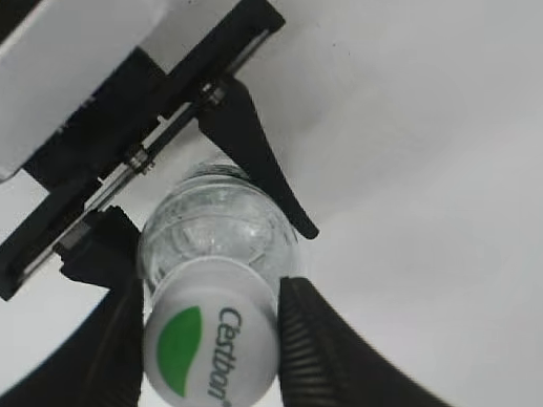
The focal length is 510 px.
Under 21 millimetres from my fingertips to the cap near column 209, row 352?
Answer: yep
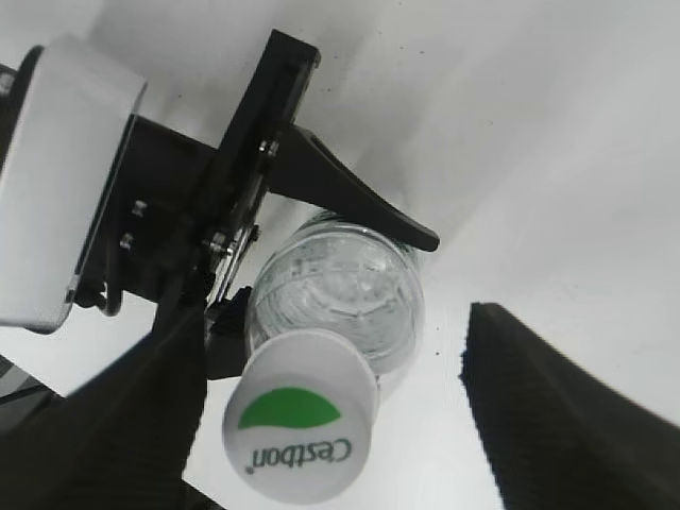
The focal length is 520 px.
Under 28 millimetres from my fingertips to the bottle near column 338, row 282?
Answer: nope
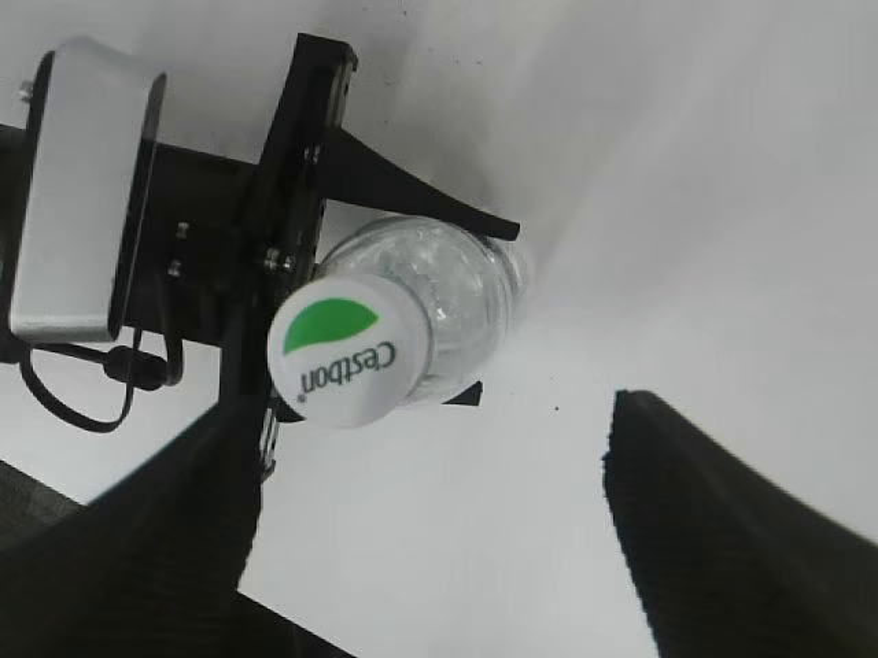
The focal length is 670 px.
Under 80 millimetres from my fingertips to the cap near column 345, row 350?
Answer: yep
